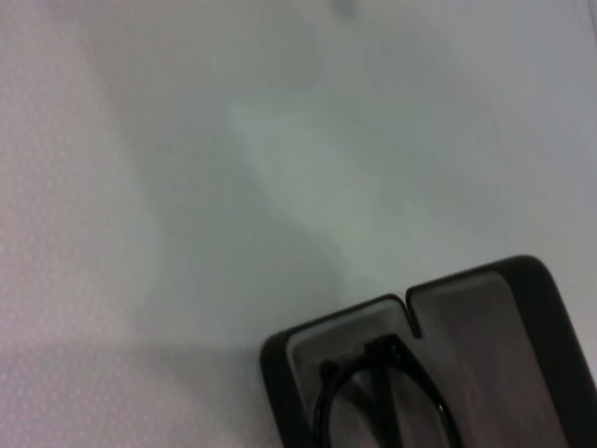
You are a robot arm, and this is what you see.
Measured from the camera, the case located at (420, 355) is 208 mm away.
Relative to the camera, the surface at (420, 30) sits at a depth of 315 mm.
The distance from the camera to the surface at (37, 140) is 164 mm.
